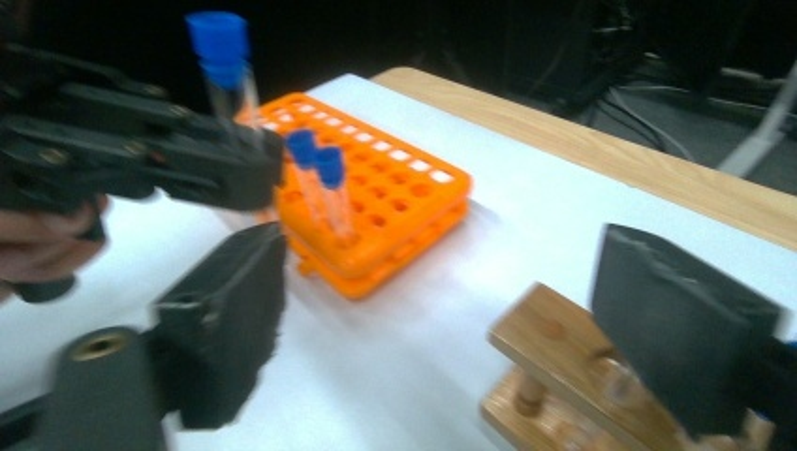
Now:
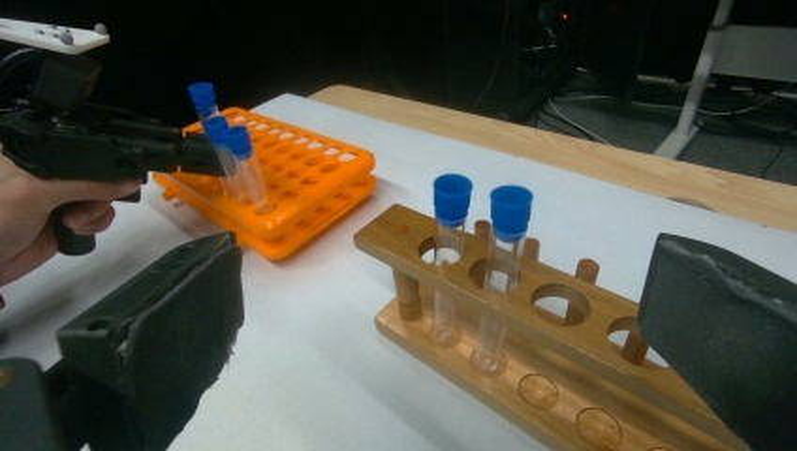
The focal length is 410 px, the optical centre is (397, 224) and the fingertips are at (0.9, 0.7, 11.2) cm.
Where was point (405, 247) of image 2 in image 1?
[565, 361]
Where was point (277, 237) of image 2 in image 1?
[360, 276]
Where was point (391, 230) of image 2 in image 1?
[543, 329]
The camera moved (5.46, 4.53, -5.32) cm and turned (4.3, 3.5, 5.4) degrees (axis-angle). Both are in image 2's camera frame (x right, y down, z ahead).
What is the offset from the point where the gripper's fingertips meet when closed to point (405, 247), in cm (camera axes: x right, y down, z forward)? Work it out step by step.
Match in image 1: (565, 361)
Lens distortion: small
Corrected for the turn = (565, 361) rotated by (-4.3, -3.5, -5.4) degrees = (554, 377)
Disparity in x = 554 - 405 = 149 px
Pixels from centre = 554 - 397 = 157 px
Depth = (focal length * move right - pixels from centre * move ahead) / disparity = (410 * 5.46 - 157 * (-5.32)) / 149 = (2238.6 - (-835.24)) / 149 = 3073.84 / 149 = 20.6 cm
Right of the camera = (x - centre x) * depth / focal length = (405 - 397) * 20.6 / 410 = 0.4 cm
Down from the camera = (y - centre y) * depth / focal length = (247 - 224) * 20.6 / 410 = 1.2 cm
From the fingertips = (right, down, depth) - fingertips = (0.4, 1.2, 20.6) - (0.9, 0.7, 11.2) = (-0.5, 0.5, 9.4) cm
Is that point where the fingertips would close? no
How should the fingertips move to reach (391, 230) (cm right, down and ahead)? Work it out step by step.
Match in image 1: (543, 329)
Lens distortion: small
Corrected for the turn = (543, 329) rotated by (-4.3, -3.5, -5.4) degrees = (529, 347)
Disparity in x = 529 - 391 = 138 px
Pixels from centre = 529 - 397 = 132 px
Depth = (focal length * move right - pixels from centre * move ahead) / disparity = (410 * 5.46 - 132 * (-5.32)) / 138 = (2238.6 - (-702.24)) / 138 = 2940.84 / 138 = 21.3 cm
Right of the camera = (x - centre x) * depth / focal length = (391 - 397) * 21.3 / 410 = -0.3 cm
Down from the camera = (y - centre y) * depth / focal length = (230 - 224) * 21.3 / 410 = 0.3 cm
From the fingertips = (right, down, depth) - fingertips = (-0.3, 0.3, 21.3) - (0.9, 0.7, 11.2) = (-1.2, -0.4, 10.1) cm
Is that point where the fingertips would close? no
